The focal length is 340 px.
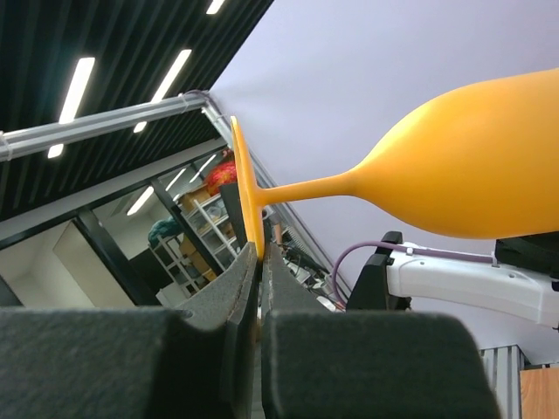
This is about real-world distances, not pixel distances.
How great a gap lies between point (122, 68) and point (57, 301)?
9.067ft

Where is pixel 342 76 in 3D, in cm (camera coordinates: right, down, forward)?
(13.8, -27.5, 70.9)

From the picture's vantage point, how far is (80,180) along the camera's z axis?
3813 millimetres

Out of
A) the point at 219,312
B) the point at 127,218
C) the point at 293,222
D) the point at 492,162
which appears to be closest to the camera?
the point at 219,312

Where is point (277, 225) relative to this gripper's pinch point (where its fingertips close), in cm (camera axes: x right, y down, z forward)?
(0.7, 3.2, 81.9)

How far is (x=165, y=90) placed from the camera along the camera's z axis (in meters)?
3.253

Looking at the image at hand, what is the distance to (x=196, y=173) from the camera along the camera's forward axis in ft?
16.470

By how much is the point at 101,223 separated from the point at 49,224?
21.56 inches

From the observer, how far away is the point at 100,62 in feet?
7.859

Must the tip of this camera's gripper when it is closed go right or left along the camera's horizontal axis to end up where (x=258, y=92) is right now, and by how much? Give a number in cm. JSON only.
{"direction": "left", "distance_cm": 4.0}

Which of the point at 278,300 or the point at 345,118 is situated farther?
the point at 345,118

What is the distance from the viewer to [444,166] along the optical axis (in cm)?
13.2

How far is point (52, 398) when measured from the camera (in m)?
0.029

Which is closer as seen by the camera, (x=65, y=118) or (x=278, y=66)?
(x=278, y=66)

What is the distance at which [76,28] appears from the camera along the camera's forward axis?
6.713 feet

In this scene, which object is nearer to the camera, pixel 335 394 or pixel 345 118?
pixel 335 394

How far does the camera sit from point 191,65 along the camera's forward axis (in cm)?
327.2

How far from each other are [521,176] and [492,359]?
832 mm

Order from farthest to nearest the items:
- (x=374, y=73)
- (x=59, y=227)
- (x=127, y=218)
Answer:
(x=127, y=218), (x=59, y=227), (x=374, y=73)

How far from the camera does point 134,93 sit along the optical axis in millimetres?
3000

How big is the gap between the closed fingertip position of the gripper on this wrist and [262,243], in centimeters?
1.2

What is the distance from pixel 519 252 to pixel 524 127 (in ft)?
0.933

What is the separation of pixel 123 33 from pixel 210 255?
114.24 inches

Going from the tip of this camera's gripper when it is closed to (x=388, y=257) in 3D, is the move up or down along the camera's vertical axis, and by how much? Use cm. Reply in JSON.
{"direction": "down", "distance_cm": 4.6}

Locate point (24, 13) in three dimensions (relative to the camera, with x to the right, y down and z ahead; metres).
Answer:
(-1.334, -1.027, 1.783)

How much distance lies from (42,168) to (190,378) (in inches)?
149.79

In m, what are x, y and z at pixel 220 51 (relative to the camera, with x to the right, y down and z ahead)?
(-0.569, -1.570, 3.411)
